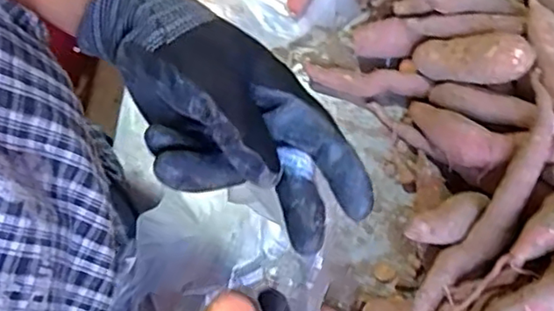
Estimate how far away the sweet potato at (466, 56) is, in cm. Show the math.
Edges: (414, 64), (535, 55)
Physical size ≈ 10.9 cm
Size in pixels = √((535 - 414)² + (64 - 55)²) = 121 px
Focal length ≈ 610 px
Depth = focal length · physical size / size in pixels = 610 · 10.9 / 121 = 55.0 cm
